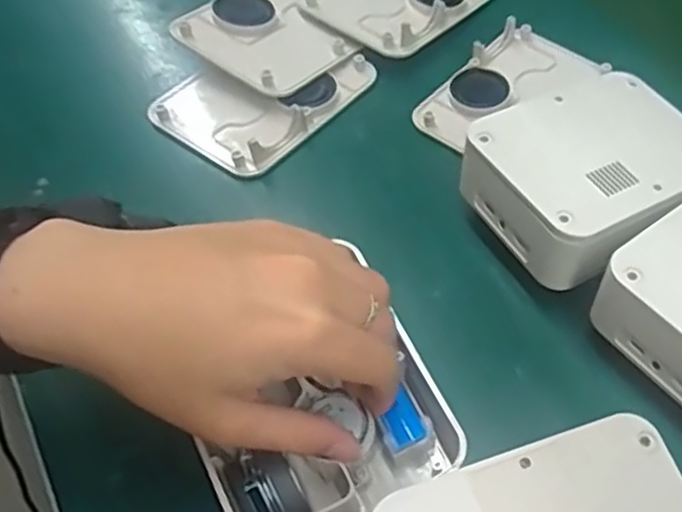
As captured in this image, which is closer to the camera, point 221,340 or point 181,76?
point 221,340

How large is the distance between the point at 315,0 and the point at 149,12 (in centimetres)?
12.6

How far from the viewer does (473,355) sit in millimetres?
361

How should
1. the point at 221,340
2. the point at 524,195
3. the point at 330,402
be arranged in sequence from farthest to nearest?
the point at 524,195
the point at 330,402
the point at 221,340

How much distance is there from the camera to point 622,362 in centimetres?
33.4

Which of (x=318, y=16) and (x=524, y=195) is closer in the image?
(x=524, y=195)

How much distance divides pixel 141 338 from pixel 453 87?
0.29 metres

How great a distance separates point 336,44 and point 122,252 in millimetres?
275

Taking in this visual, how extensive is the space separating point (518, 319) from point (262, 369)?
0.543 ft

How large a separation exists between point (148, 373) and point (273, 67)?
0.904 ft

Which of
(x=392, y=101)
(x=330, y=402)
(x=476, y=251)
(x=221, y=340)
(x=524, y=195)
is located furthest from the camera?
(x=392, y=101)

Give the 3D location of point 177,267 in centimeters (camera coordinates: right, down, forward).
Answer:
(-5.5, 0.5, 26.6)

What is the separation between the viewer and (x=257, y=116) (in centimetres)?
47.6

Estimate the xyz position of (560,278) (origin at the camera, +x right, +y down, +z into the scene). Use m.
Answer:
(0.114, 0.011, 0.346)

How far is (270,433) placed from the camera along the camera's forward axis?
0.27 m

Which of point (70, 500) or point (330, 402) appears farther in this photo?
point (70, 500)

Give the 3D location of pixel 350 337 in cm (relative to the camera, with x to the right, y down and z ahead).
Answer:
(0.4, 3.0, 25.9)

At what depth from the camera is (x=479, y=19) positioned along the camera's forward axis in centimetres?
52.4

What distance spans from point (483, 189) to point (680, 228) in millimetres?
106

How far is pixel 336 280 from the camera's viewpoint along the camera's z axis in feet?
0.89

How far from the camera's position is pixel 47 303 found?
25.6 cm

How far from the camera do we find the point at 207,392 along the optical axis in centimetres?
25.9

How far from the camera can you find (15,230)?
0.887 feet
